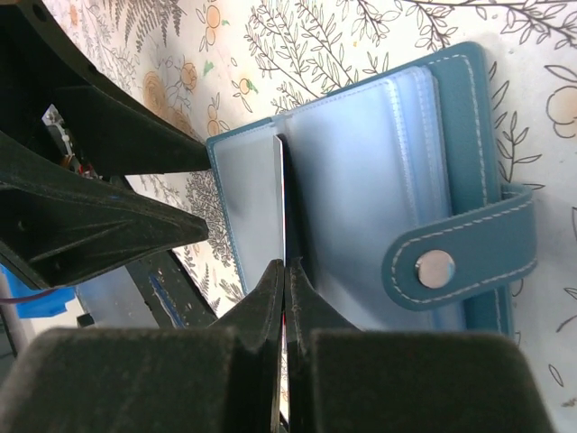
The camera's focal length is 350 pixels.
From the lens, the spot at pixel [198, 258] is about 11.1 inches away.
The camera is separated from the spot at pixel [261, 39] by 6.6 inches.
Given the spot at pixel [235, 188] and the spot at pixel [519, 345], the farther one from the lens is the spot at pixel [235, 188].
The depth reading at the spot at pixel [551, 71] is 3.7 inches.
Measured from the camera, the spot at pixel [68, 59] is 7.0 inches away.
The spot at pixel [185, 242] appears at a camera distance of 7.3 inches.
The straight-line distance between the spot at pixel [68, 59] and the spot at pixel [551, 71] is 8.0 inches.
